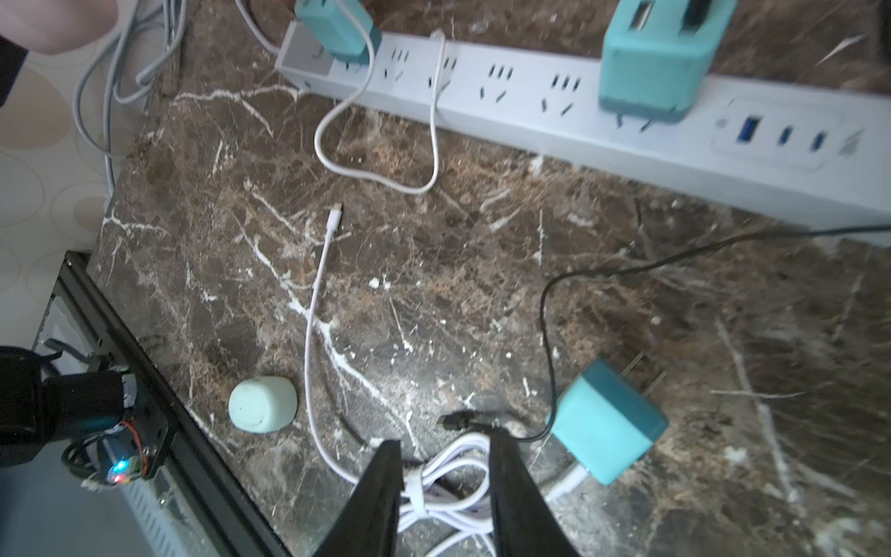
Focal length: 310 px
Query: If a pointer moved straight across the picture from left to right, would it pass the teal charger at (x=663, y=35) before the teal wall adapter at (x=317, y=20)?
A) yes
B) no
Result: B)
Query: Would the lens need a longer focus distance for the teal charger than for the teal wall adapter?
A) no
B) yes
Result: A)
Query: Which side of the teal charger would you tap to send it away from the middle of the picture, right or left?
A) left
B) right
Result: A)
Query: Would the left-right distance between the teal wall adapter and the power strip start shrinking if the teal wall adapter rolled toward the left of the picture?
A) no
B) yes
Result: A)
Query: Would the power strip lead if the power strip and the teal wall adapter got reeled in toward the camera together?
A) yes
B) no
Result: A)
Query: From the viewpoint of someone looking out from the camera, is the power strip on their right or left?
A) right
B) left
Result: A)
